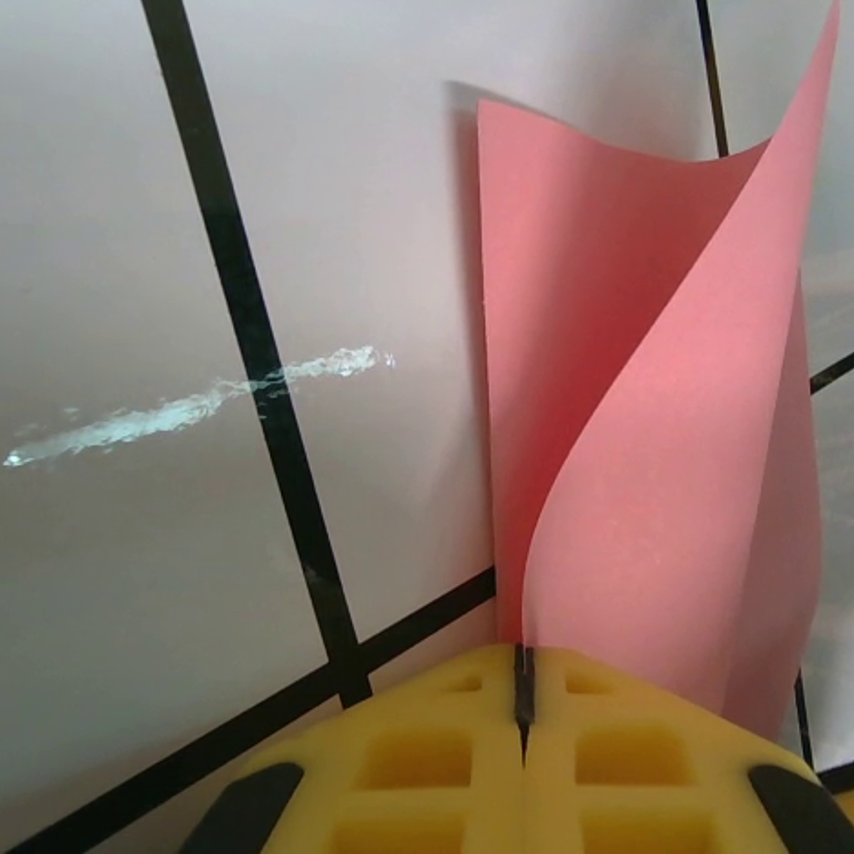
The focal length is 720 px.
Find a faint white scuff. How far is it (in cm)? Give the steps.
Position in the image: (123, 426)
Endpoints: (5, 463), (379, 352)
Apparent size = √((379 − 5)² + (463 − 352)²) = 390 px
True size ≈ 3.8 cm
Depth = focal length × true size ÷ apparent size = 720 × 3.8 ÷ 390 = 7.0 cm
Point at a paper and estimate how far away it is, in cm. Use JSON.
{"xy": [657, 542], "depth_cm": 10.6}
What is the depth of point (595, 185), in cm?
10.7
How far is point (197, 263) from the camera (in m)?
0.070
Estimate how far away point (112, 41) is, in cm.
6.4
